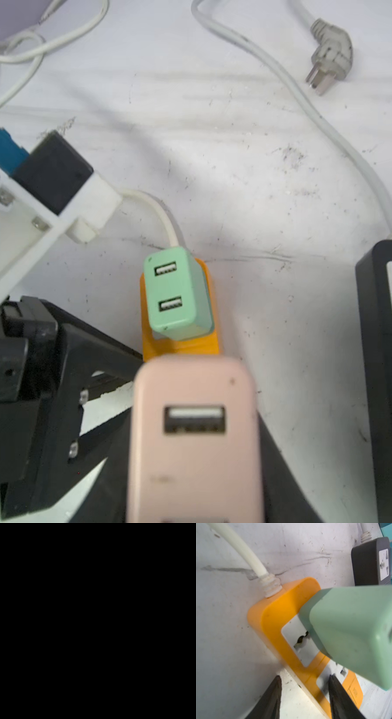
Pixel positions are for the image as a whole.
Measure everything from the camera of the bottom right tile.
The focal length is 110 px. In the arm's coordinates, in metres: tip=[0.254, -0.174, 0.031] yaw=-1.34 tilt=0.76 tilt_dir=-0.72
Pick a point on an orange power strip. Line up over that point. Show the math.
Orange power strip: at (274, 618)
Spot straight below the gripper: (305, 683)
Gap right in the picture ≈ -0.033 m
Gap up in the picture ≈ 0.053 m
Picture right, in the arm's axes = (cos(yaw), sin(yaw)) = (cos(-1.34), sin(-1.34)) = (0.229, -0.973)
Picture up, in the arm's axes = (-sin(yaw), cos(yaw)) = (0.973, 0.229)
Move = gap right × picture right + gap up × picture up = -0.033 × (0.229, -0.973) + 0.053 × (0.973, 0.229) = (0.044, 0.044) m
Target = tip + move = (0.254, -0.174) + (0.044, 0.044) = (0.298, -0.130) m
Length of the move = √(0.044² + 0.044²) = 0.062 m
Lined up before moving (within 0.02 m)? 0.062 ≥ 0.02, so no
